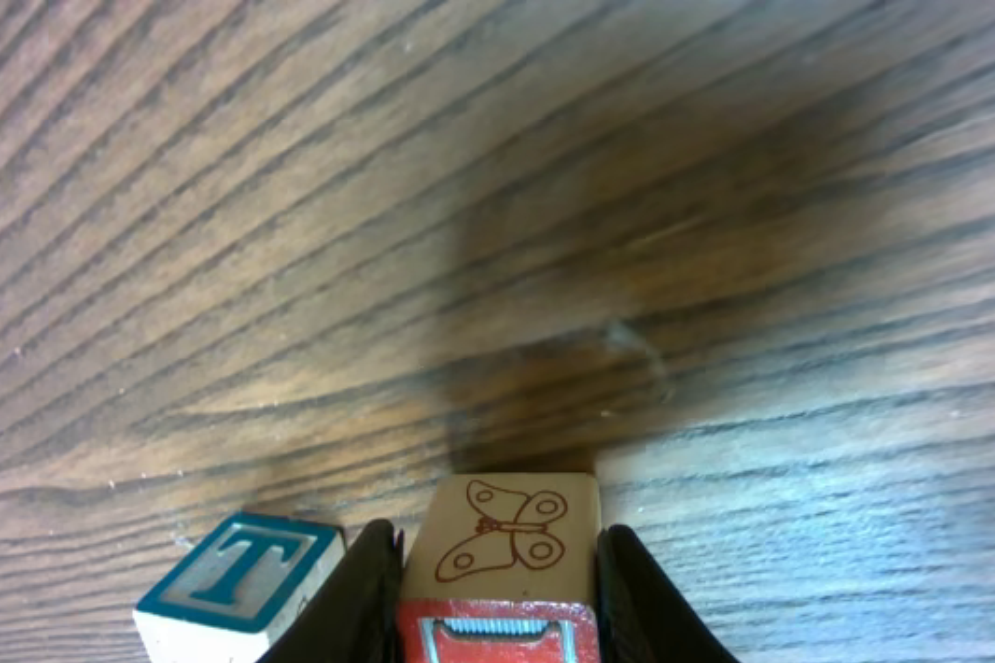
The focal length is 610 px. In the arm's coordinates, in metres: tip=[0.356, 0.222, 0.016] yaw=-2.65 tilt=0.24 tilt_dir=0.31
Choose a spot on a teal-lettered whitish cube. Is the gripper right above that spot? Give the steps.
Teal-lettered whitish cube: at (221, 607)
Going straight down, the gripper lands at: (520, 556)
Offset right in the image ≈ -0.059 m
Offset up in the image ≈ -0.025 m
Image right, in the arm's axes = (cos(yaw), sin(yaw)) = (cos(-2.65), sin(-2.65)) = (-0.882, -0.472)
Image up, in the arm's axes = (-sin(yaw), cos(yaw)) = (0.472, -0.882)
Move = offset right · image right + offset up · image up = -0.059 · (-0.882, -0.472) + (-0.025) · (0.472, -0.882) = (0.040, 0.050) m
Target = tip + move = (0.356, 0.222) + (0.040, 0.050) = (0.396, 0.272) m
Distance to move = √(0.040² + 0.050²) = 0.064 m
Lined up (within 0.02 m)? 0.064 ≥ 0.02, so no
